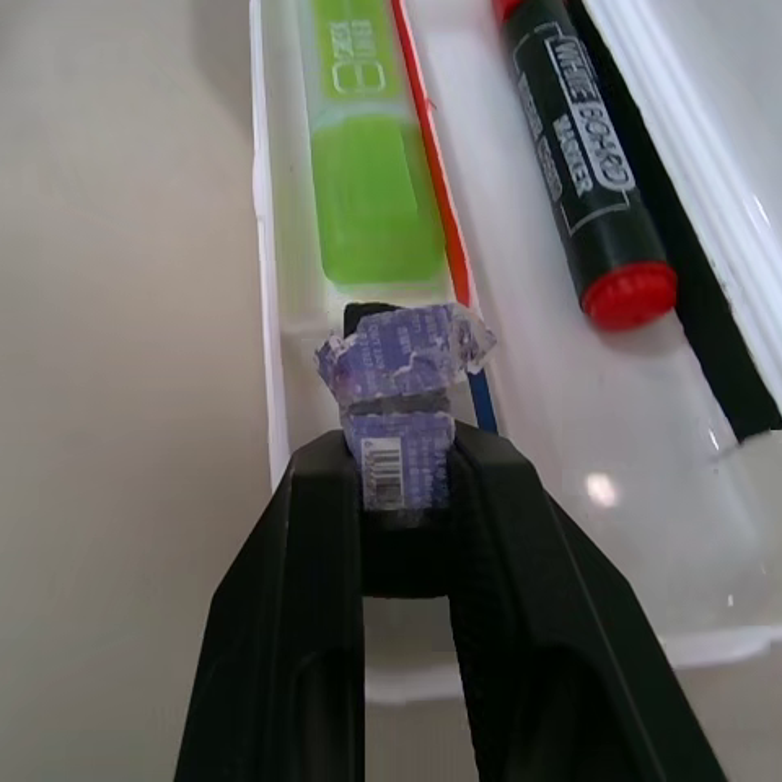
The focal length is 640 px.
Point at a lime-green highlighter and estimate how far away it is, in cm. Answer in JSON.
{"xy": [380, 232], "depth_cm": 12.4}
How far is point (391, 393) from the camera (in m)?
0.088
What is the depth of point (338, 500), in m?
0.071
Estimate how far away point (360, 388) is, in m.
0.090
